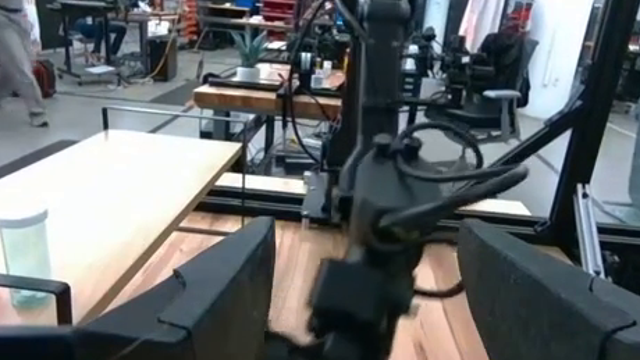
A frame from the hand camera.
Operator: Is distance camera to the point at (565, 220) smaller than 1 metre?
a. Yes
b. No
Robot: a. Yes
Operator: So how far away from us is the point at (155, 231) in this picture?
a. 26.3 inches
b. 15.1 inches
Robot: b. 15.1 inches
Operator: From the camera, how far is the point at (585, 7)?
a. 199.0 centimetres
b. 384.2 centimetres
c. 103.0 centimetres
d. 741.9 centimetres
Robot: b. 384.2 centimetres
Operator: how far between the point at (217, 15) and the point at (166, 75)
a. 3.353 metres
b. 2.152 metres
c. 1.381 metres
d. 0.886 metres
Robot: d. 0.886 metres
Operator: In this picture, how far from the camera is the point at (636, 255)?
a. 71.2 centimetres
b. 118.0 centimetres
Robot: a. 71.2 centimetres
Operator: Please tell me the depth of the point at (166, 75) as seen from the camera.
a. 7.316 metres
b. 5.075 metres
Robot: b. 5.075 metres
